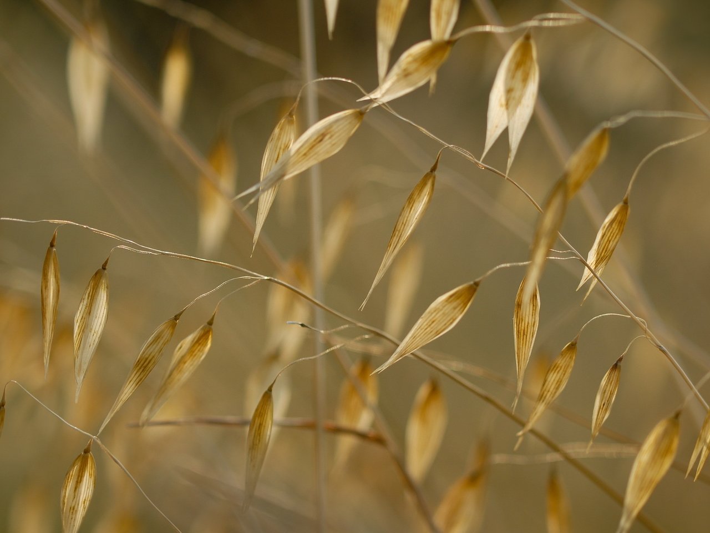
From one end to the other, the striped seed husk at 407,222 is roughly 2.3 cm.
